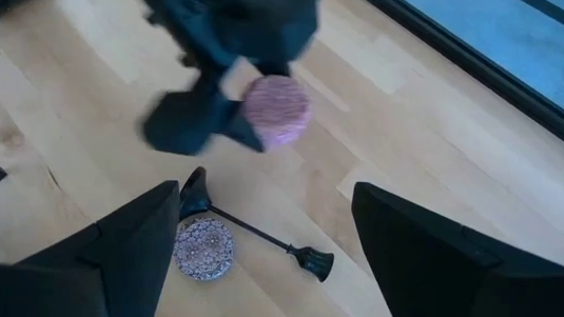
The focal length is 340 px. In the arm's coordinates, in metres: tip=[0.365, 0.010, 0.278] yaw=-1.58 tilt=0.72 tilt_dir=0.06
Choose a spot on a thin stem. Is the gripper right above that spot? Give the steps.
Thin stem: pixel (250, 228)
Going straight down, the gripper lands at: (265, 246)
Gap right in the picture ≈ -0.016 m
Gap up in the picture ≈ 0.020 m
Picture right, in the arm's axes = (cos(yaw), sin(yaw)) = (cos(-1.58), sin(-1.58)) = (-0.009, -1.000)
Picture up, in the arm's axes = (-sin(yaw), cos(yaw)) = (1.000, -0.009)
Move = gap right × picture right + gap up × picture up = -0.016 × (-0.009, -1.000) + 0.020 × (1.000, -0.009) = (0.020, 0.016) m
Goal = tip + move = (0.365, 0.010) + (0.020, 0.016) = (0.385, 0.026) m
Length of the move = √(0.020² + 0.016²) = 0.026 m
Lined up (within 0.02 m)? 0.026 ≥ 0.02, so no
